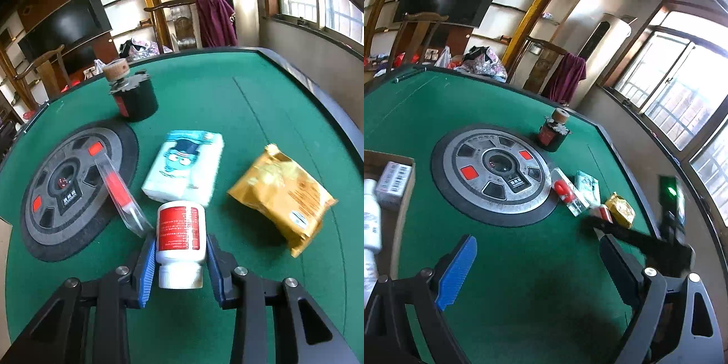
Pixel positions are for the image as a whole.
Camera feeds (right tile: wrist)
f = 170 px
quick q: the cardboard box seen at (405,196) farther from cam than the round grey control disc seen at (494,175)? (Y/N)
N
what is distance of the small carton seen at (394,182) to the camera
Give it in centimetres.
12.9 cm
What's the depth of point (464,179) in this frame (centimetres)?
22.5 cm
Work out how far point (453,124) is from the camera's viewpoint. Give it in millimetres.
288 mm
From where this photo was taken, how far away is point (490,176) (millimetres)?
251 mm
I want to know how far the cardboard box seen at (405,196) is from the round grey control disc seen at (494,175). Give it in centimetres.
14.2 cm
